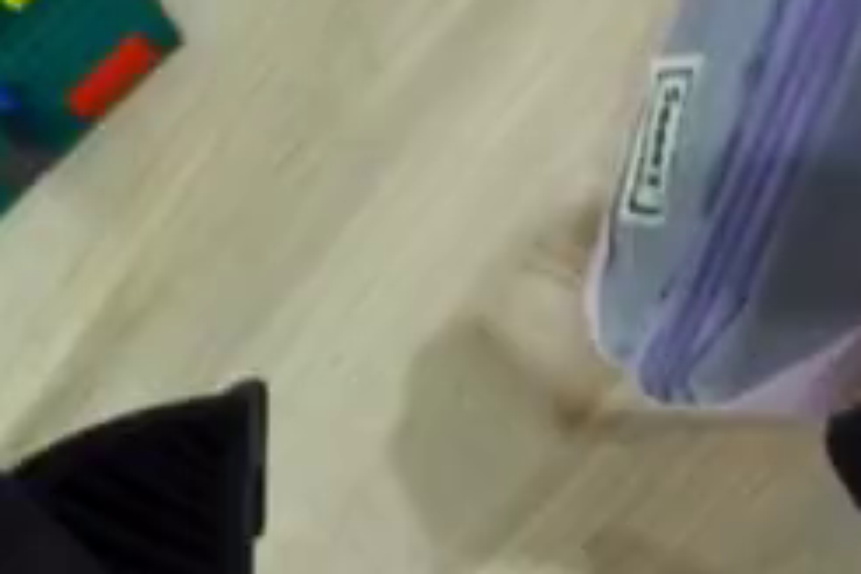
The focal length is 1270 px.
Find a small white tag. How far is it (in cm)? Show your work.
Position in the image: (673, 68)
Opposite edges: (639, 223), (679, 56)
Size in pixels = √((679 − 639)² + (223 − 56)²) = 172 px
Real size ≈ 4.0 cm
Depth = focal length × real size ÷ size in pixels = 1270 × 4.0 ÷ 172 = 29.5 cm
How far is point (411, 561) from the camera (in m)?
0.38
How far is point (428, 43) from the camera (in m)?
0.38
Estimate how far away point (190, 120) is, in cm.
41.1
